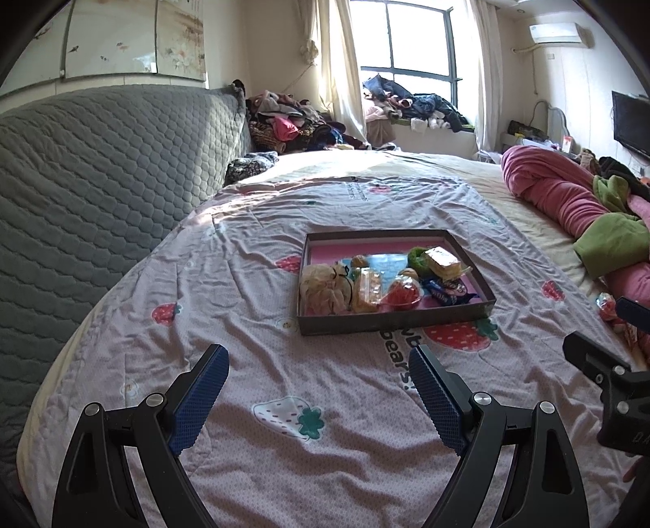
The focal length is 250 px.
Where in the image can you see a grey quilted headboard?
[101, 171]

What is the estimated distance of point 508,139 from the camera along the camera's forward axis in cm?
206.5

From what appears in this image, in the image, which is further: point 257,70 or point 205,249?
point 257,70

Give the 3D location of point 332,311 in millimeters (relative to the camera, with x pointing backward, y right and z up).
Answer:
(-354, 16, -46)

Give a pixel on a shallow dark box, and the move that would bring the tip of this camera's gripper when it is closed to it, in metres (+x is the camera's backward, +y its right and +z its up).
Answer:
(390, 323), offset (-0.206, 0.096, -0.028)

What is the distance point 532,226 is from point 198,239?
0.991 meters

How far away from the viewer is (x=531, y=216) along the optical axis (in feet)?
2.067

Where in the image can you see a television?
[631, 125]

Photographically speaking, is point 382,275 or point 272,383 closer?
point 272,383

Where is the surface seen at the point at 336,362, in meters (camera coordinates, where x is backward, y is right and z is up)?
(-0.306, 0.019, -0.106)

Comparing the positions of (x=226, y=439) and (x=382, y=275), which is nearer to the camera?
(x=226, y=439)

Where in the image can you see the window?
(420, 40)

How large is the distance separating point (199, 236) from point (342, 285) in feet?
1.397

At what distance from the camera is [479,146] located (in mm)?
2176

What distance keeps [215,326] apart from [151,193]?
1.928ft

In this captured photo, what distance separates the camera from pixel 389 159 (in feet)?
4.157

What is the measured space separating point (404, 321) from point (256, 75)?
2860mm

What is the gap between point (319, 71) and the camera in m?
1.924

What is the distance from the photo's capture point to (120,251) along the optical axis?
0.506 m

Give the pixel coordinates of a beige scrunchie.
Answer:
[323,290]

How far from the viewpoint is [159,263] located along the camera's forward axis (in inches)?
19.13

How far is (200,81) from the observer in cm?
115.9

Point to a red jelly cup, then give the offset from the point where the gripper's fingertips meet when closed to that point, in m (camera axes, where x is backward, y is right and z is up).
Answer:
[402,294], offset (-0.194, 0.109, 0.013)
